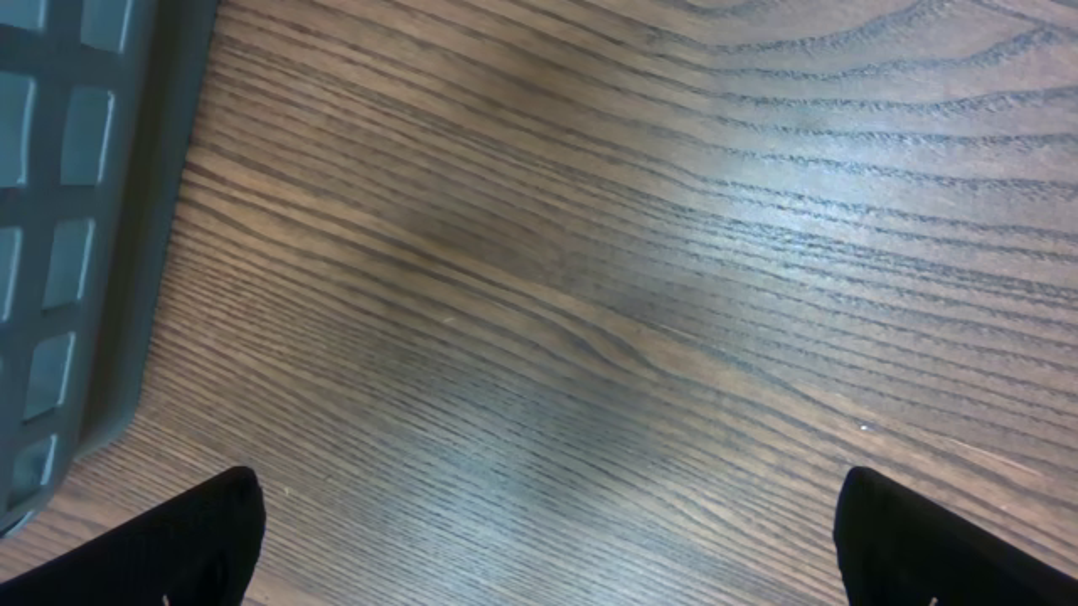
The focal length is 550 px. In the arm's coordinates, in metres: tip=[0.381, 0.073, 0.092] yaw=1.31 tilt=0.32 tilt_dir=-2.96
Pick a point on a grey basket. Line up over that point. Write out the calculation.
Grey basket: pixel (95, 123)
Going straight down, the gripper lands at: (579, 353)
Error right in the image ≈ -0.129 m
Error up in the image ≈ 0.072 m
Image right, in the arm's axes = (cos(yaw), sin(yaw)) = (cos(1.31), sin(1.31)) = (0.258, 0.966)
Image up, in the arm's axes = (-sin(yaw), cos(yaw)) = (-0.966, 0.258)
Move = error right × image right + error up × image up = -0.129 × (0.258, 0.966) + 0.072 × (-0.966, 0.258) = (-0.103, -0.106) m
Goal = tip + move = (0.381, 0.073) + (-0.103, -0.106) = (0.278, -0.033) m
Length of the move = √((-0.103)² + (-0.106)²) = 0.148 m
Lined up before the move (within 0.02 m)? 0.148 ≥ 0.02, so no
